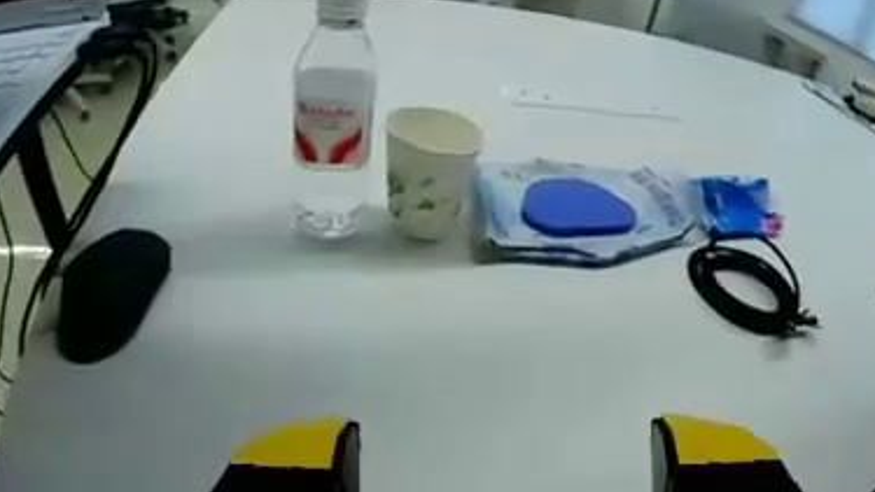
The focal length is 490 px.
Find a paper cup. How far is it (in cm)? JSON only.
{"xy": [428, 171], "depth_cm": 31.9}
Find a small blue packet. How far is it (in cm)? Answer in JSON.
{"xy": [736, 204], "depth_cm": 49.8}
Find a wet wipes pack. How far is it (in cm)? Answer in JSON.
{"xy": [582, 211], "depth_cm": 41.8}
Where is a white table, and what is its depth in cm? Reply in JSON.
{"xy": [519, 423], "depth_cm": 24.9}
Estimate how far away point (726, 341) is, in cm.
33.5
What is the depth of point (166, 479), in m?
0.17
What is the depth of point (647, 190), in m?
0.47
